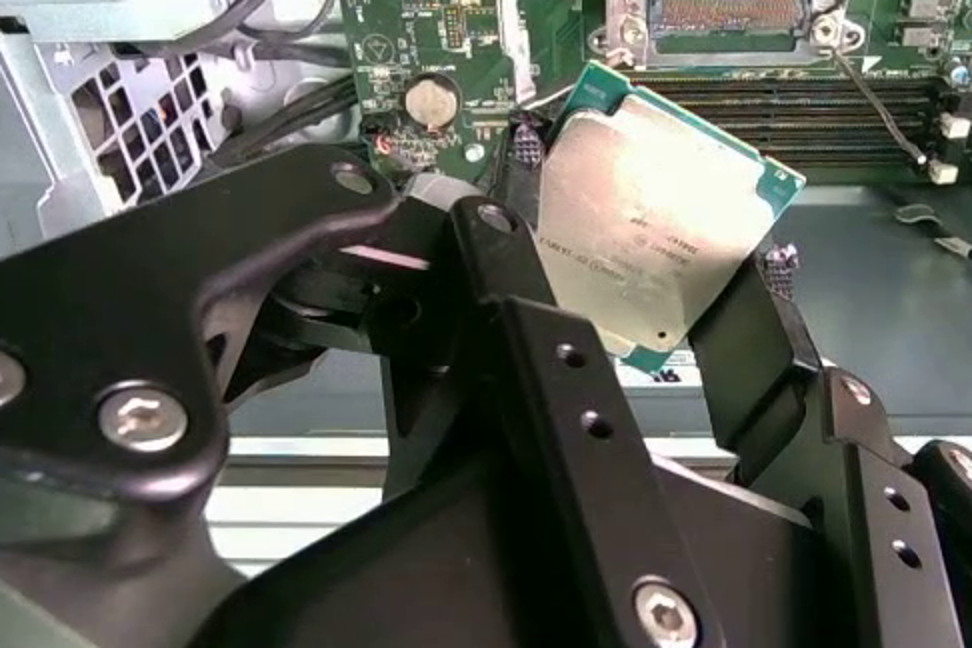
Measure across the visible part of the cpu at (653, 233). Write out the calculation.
Actual size ≈ 4.2 cm
Edges: (540, 170), (730, 277)
Size in pixels = √((730 − 540)² + (277 − 170)²) = 218 px
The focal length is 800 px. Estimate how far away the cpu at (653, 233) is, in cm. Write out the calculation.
Distance from the camera = focal length × actual size / size in pixels = 800 × 4.2 / 218 = 15.4 cm
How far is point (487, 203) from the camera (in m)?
0.120
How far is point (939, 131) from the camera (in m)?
0.304
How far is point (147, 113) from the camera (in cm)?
27.7
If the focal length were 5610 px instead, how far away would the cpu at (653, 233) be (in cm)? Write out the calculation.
Distance from the camera = focal length × actual size / size in pixels = 5610 × 4.2 / 218 = 108.1 cm
